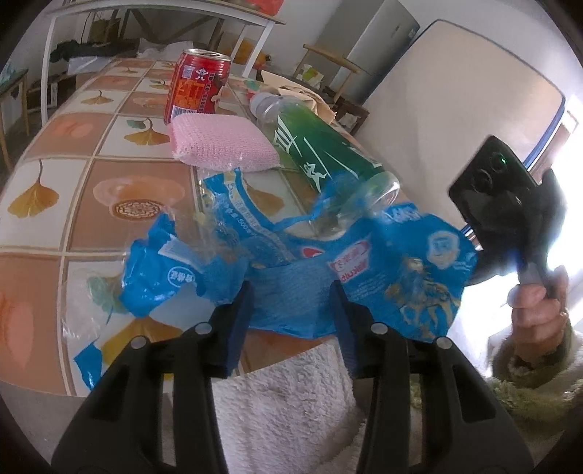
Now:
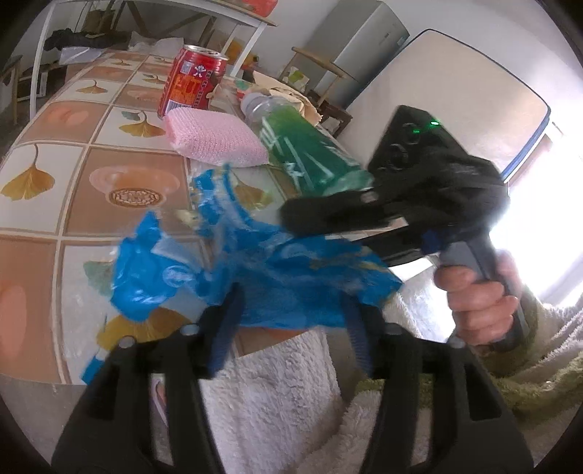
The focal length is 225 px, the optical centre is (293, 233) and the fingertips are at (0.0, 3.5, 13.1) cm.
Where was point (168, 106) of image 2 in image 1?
[173, 112]
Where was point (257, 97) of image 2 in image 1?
[266, 98]
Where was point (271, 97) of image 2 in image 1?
[281, 97]
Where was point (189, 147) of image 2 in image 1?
[191, 155]
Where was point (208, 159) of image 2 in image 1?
[213, 166]
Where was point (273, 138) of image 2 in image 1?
[290, 139]
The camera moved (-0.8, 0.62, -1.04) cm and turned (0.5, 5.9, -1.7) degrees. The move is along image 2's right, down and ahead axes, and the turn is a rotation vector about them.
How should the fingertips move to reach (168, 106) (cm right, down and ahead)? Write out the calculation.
In image 1: (173, 112)
Lens distortion: too large to triangulate
Depth ~ 18.9 cm
Right of the camera ~ -13.6 cm
Down from the camera ~ -13.9 cm
From the fingertips = (right, down, depth) - fingertips = (-13.6, -13.9, 18.9) - (0.0, 3.5, 13.1) = (-13.6, -17.4, 5.8) cm
Between the fingers? no
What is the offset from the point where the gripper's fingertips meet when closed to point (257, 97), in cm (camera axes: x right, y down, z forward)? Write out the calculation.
In image 1: (266, 98)
Lens distortion: too large to triangulate
Depth ~ 23.4 cm
Right of the camera ~ -4.4 cm
Down from the camera ~ -16.3 cm
From the fingertips = (right, down, depth) - fingertips = (-4.4, -16.3, 23.4) - (0.0, 3.5, 13.1) = (-4.4, -19.8, 10.3) cm
Between the fingers? no
